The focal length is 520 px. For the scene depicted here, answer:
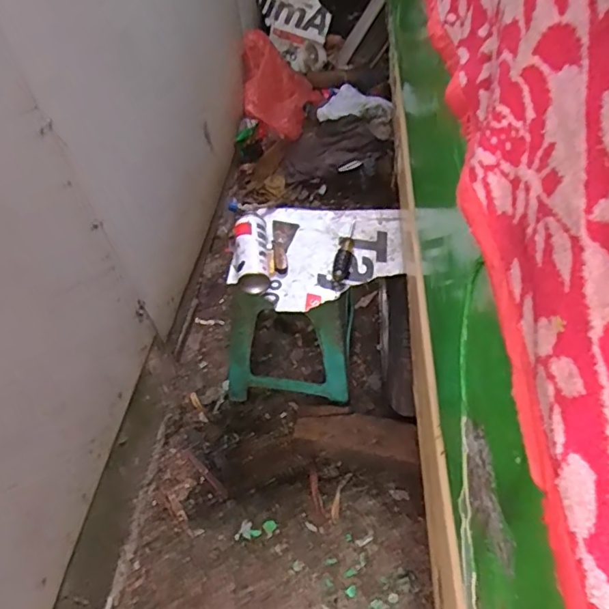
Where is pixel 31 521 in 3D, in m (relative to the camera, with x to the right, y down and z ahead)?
(-0.460, 0.366, 0.876)

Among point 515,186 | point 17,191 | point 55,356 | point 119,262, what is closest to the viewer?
point 515,186

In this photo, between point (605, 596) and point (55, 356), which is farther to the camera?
point (55, 356)

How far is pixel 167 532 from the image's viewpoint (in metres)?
1.23

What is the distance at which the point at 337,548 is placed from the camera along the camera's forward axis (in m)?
1.19

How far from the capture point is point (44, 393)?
2.897ft

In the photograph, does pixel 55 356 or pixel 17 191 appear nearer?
pixel 17 191

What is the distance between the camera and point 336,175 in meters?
1.80

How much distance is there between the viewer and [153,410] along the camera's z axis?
4.352ft

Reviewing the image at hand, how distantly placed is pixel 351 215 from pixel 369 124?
0.83 m

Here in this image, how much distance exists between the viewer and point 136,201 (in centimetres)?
112.5

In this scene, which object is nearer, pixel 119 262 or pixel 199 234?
pixel 119 262

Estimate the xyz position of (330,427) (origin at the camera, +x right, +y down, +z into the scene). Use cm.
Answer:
(6.2, 29.9, 127.0)

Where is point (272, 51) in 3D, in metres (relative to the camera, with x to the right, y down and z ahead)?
(-0.114, -0.908, 1.869)

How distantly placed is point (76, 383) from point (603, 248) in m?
0.94

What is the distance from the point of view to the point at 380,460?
1259mm

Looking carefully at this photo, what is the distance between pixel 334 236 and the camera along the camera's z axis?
3.698 ft

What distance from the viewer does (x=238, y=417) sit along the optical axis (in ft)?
4.58

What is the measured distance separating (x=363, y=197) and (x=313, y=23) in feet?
2.66

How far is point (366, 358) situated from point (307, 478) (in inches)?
15.35

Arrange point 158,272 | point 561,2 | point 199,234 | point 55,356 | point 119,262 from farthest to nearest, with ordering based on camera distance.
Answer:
point 199,234 > point 158,272 > point 119,262 > point 55,356 > point 561,2

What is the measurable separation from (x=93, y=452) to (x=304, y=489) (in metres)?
0.51

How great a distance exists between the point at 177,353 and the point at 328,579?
69.1 centimetres
